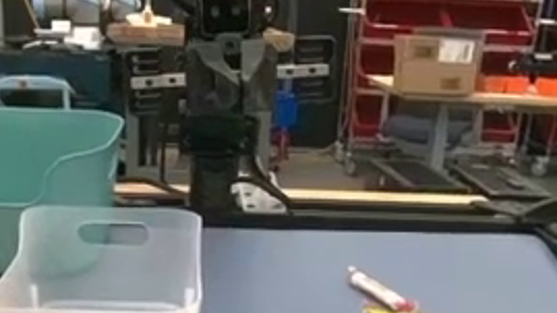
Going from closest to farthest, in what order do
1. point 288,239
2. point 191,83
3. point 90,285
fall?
1. point 90,285
2. point 191,83
3. point 288,239

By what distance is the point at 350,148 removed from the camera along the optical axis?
481.3 centimetres

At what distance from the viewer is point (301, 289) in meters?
0.594

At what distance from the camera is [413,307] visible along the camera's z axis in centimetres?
56.1

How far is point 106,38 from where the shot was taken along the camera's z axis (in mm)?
2730

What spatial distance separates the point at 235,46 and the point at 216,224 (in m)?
0.232

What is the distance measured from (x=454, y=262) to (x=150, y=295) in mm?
316

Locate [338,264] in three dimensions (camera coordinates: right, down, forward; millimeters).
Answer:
(58, 106, 656)

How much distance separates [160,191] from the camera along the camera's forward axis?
2.668ft

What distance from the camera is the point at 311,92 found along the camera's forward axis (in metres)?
0.619

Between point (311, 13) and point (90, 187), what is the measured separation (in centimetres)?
382.6

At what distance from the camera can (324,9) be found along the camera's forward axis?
14.031 ft

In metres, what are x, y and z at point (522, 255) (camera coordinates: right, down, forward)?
(0.254, 0.106, 0.715)

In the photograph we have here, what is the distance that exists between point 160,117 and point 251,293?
0.176 metres

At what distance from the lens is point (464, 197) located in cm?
88.0

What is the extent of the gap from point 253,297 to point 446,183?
6.471 feet

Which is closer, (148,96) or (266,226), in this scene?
(148,96)

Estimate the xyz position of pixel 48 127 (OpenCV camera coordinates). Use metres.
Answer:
(-0.244, -0.030, 0.704)

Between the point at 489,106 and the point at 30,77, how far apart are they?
1931 millimetres

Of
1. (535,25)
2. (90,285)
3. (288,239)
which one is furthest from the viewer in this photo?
(535,25)

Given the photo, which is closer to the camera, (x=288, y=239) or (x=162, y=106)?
(x=162, y=106)

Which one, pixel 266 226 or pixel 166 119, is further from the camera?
pixel 266 226

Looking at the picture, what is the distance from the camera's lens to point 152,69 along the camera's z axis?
1.953 feet
